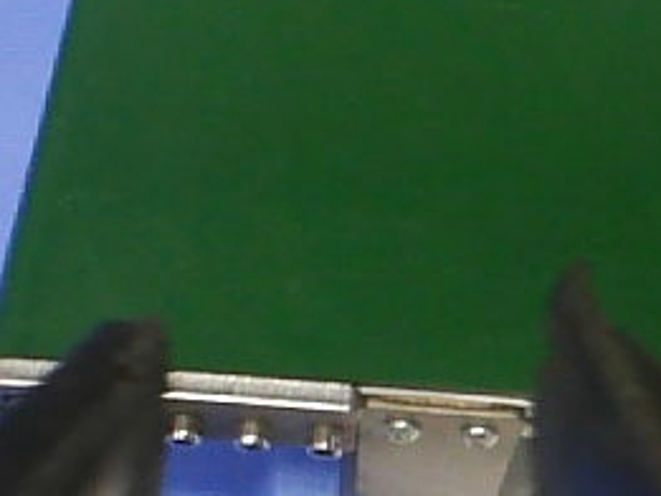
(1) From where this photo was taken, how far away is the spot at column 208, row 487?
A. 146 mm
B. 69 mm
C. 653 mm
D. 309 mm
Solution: D. 309 mm
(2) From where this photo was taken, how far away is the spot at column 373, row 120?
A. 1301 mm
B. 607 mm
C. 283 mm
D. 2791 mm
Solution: C. 283 mm
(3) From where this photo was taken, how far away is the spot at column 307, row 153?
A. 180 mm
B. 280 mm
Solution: B. 280 mm
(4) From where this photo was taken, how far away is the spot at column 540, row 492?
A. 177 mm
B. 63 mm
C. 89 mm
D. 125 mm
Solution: D. 125 mm
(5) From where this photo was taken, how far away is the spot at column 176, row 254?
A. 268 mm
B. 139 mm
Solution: A. 268 mm
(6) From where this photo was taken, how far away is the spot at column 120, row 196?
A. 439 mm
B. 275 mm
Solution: B. 275 mm
